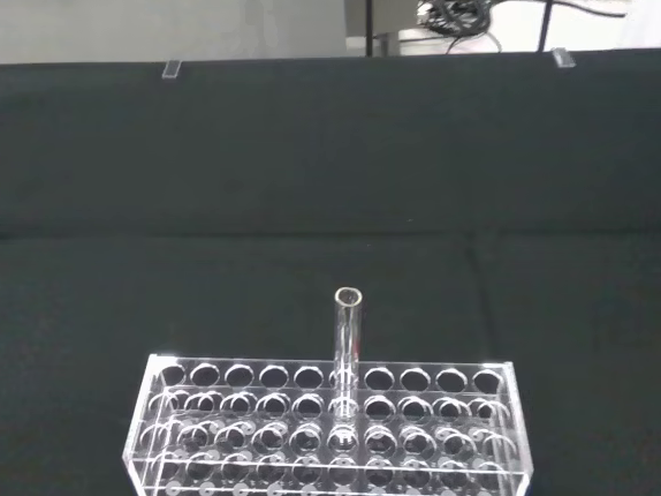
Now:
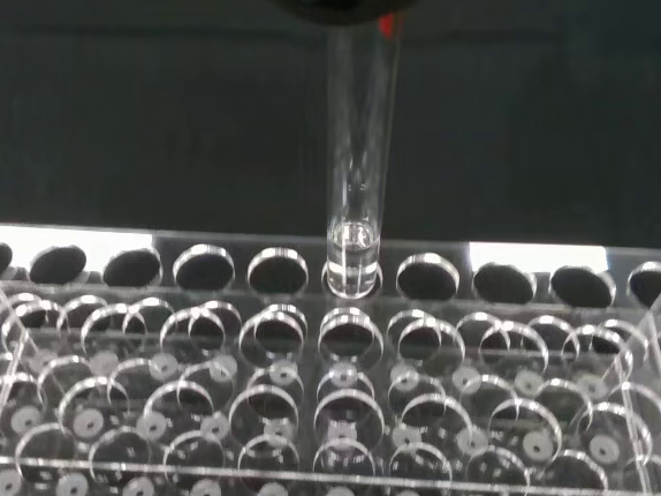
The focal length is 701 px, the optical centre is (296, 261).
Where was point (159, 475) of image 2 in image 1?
[250, 483]
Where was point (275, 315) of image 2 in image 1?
[308, 397]
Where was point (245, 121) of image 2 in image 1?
[286, 286]
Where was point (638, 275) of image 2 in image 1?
[479, 375]
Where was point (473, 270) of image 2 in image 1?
[401, 375]
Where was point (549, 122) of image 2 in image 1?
[464, 284]
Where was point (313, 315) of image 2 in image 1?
[326, 398]
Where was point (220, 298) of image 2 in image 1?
[281, 390]
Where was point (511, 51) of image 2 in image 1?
[444, 238]
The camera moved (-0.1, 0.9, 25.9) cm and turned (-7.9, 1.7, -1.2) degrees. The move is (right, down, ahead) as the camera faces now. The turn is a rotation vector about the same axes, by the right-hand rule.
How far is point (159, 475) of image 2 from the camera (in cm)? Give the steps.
Match in image 1: (250, 483)
Lens distortion: small
Without the rotation = (250, 483) rotated by (7.9, -1.7, 1.2) degrees = (227, 380)
Shift in y = 380 - 475 = -95 px
Pixels from centre = 380 - 261 = 119 px
Depth = (focal length × move down - pixels from centre × move ahead) / shift = (701 × 0.9 - 119 × 25.9) / (-95) = (630.9 - 3082.1) / (-95) = -2451.2 / (-95) = 25.8 cm
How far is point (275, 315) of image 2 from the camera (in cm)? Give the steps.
Match in image 1: (308, 397)
Lens distortion: small
Without the rotation = (308, 397) rotated by (7.9, -1.7, 1.2) degrees = (285, 299)
Shift in y = 299 - 315 = -16 px
Pixels from centre = 299 - 261 = 38 px
Depth = (focal length × move down - pixels from centre × move ahead) / shift = (701 × 0.9 - 38 × 25.9) / (-16) = (630.9 - 984.2) / (-16) = -353.3 / (-16) = 22.1 cm
